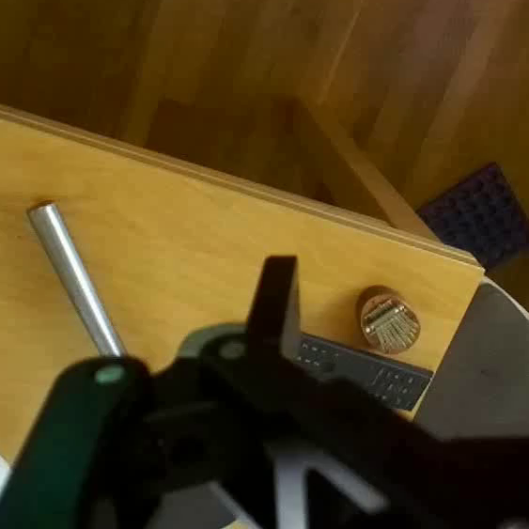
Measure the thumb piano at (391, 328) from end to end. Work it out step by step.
Physical span ≈ 6.6 cm
Opposite edges: (364, 292), (407, 349)
Span in pixels = √((407 − 364)² + (349 − 292)²) = 71 px
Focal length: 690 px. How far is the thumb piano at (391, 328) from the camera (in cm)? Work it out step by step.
Depth = focal length × physical span / span in pixels = 690 × 6.6 / 71 = 64.1 cm
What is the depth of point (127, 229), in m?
0.55
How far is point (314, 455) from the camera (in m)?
0.09
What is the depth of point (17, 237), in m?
0.53
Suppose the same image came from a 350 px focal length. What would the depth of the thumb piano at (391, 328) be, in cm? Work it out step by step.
Depth = focal length × physical span / span in pixels = 350 × 6.6 / 71 = 32.5 cm
